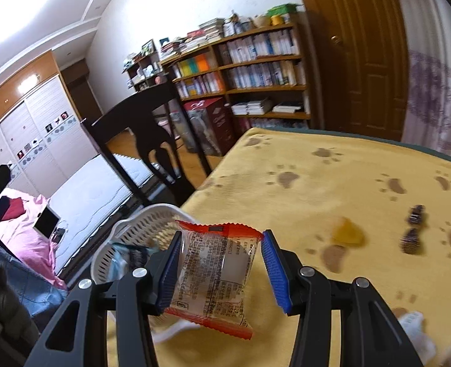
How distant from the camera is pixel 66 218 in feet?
3.948

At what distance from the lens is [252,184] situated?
36.1 cm

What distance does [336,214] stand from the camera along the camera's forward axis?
26.3 centimetres

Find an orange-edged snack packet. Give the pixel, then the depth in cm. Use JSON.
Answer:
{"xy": [212, 277], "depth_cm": 9.7}

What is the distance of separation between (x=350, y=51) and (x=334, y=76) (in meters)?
0.279

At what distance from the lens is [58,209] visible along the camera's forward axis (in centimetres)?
138.8

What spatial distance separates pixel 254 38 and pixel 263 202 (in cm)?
153.8

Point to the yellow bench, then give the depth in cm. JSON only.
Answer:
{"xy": [319, 182], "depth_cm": 31.7}

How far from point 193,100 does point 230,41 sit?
82.9cm

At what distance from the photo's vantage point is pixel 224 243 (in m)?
0.111

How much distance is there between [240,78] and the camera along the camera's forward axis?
5.248ft

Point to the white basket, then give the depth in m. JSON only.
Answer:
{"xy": [140, 229], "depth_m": 0.265}

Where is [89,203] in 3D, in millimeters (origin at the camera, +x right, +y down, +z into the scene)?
(-1063, 157, 1240)

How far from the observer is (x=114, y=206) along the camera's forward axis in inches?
43.49

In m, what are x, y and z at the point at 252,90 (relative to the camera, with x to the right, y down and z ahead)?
(0.244, -0.825, 1.569)

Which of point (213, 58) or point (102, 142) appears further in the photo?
point (213, 58)

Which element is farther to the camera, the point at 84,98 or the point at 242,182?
the point at 84,98

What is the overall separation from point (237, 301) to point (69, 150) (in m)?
4.011

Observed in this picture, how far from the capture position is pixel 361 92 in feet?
3.782

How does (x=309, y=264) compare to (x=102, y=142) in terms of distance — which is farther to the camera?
(x=102, y=142)
